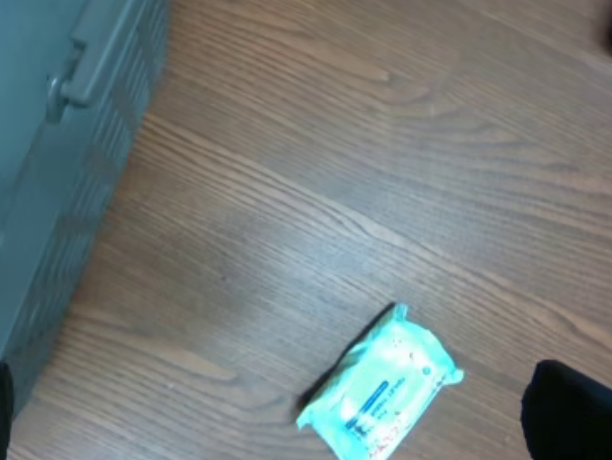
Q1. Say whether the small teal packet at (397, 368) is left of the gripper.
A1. no

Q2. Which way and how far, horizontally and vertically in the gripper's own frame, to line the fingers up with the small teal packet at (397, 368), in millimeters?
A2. right 105 mm, then down 239 mm

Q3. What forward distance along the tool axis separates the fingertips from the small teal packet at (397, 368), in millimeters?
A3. about 251 mm

